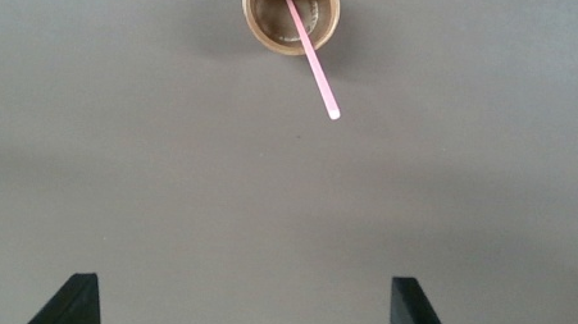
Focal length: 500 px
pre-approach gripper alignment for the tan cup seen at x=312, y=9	right: 4.6cm, up: 12.2cm
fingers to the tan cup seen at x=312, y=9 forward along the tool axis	38.1cm
